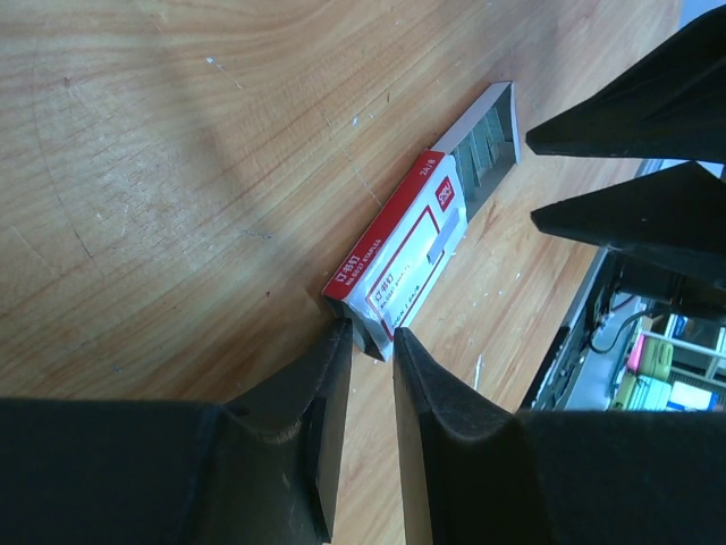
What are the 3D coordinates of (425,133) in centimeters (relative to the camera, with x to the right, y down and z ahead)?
(2.1, -5.3, 16.4)

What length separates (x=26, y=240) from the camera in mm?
76

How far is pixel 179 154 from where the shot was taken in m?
0.09

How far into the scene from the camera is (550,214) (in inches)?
8.08

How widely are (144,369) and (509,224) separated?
20.7 cm

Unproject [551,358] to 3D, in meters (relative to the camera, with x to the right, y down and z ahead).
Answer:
(0.176, 0.079, 0.428)

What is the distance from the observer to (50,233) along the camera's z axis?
3.11 inches

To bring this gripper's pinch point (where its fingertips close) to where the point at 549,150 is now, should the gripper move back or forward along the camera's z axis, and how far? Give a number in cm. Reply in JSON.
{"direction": "forward", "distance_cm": 2.2}

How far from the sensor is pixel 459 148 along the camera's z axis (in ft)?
0.56

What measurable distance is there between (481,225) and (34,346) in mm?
188

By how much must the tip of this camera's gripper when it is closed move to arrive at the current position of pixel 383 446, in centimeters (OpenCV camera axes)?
(0.7, 5.8, 4.8)

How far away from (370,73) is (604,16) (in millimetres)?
258

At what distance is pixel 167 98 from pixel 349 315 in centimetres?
8.0

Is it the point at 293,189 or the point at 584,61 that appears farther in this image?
the point at 584,61

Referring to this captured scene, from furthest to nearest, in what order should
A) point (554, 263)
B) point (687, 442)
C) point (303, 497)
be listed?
point (554, 263) > point (303, 497) > point (687, 442)

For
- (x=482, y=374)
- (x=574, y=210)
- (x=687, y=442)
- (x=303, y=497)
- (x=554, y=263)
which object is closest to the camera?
(x=687, y=442)

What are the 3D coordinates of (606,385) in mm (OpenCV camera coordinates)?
(442, 203, 821)

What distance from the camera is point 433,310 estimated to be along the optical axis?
204 mm

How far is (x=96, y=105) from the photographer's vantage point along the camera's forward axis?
0.08 meters

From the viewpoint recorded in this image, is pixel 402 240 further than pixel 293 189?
Yes

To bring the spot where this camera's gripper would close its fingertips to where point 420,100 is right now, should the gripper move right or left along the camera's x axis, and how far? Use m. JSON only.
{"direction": "right", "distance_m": 0.019}

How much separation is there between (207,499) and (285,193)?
9.1 cm

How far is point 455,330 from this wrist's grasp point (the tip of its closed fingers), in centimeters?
9.1

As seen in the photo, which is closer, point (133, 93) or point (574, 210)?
point (133, 93)

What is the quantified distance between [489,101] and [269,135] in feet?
0.37

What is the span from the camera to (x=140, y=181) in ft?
0.29

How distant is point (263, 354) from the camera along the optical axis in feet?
0.42
